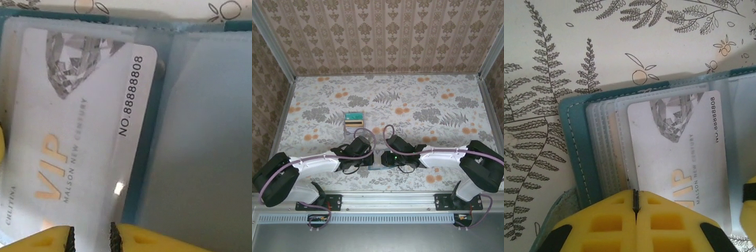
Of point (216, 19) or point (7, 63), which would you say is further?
point (7, 63)

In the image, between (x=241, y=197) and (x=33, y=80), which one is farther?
(x=33, y=80)

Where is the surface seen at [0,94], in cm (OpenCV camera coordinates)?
(-5.2, -1.3, 12.3)

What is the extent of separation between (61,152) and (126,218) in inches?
1.25

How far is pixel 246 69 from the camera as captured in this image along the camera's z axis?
0.262 feet

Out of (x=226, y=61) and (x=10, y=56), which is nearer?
(x=226, y=61)

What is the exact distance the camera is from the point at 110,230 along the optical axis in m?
0.097

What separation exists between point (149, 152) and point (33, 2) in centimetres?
8.0

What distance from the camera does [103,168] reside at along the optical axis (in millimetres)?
103

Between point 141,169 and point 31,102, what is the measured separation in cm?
4.8

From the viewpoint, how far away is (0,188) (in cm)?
12.7

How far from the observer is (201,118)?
0.087 metres

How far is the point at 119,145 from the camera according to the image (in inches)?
3.93

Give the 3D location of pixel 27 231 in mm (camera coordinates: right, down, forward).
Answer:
(-40, 42, 121)

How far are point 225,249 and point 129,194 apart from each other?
31 millimetres

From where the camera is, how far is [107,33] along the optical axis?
98 mm

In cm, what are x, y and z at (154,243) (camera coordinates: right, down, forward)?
(0.7, 2.9, 7.8)

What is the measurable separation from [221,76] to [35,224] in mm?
87

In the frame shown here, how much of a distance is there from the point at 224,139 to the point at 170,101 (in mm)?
18

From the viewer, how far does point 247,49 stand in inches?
3.12

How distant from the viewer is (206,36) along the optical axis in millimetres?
84
